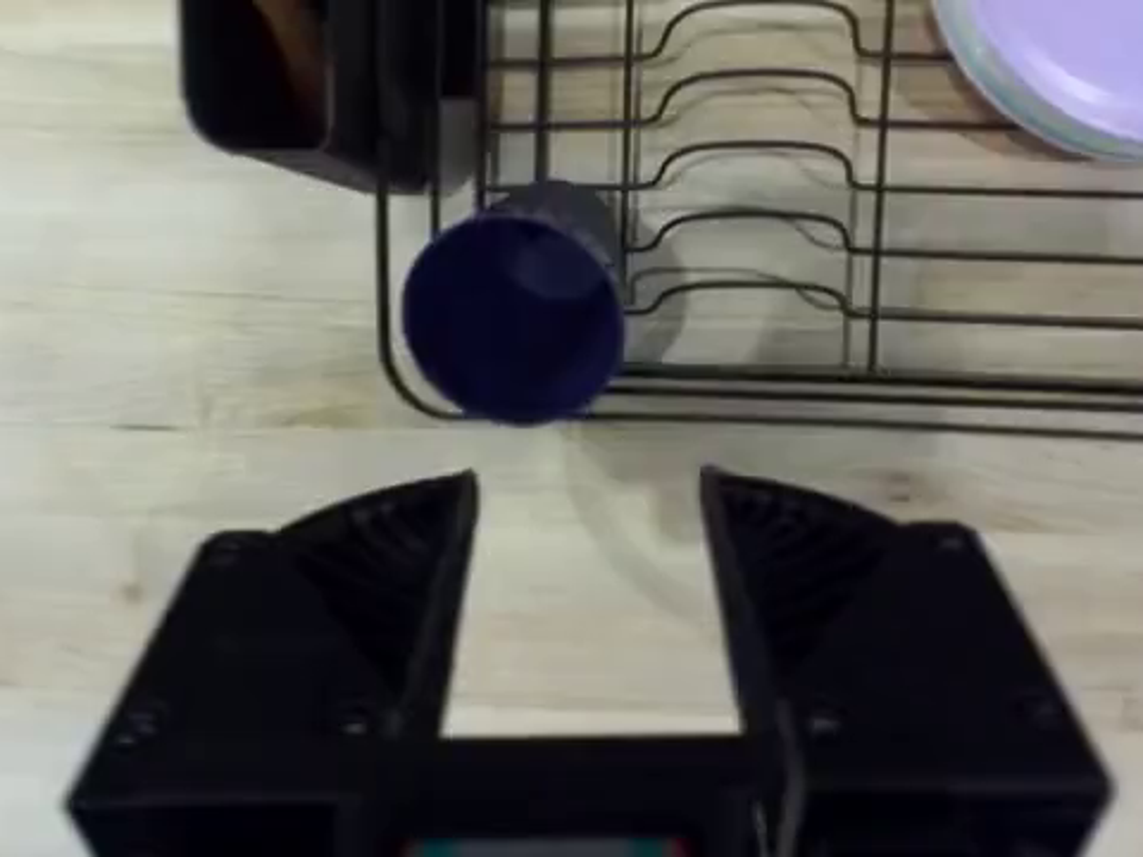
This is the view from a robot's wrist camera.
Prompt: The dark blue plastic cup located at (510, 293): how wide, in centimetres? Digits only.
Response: 7.8

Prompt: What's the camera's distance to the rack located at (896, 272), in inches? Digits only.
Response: 15.2

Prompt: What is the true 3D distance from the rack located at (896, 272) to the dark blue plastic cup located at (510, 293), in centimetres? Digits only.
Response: 17.1

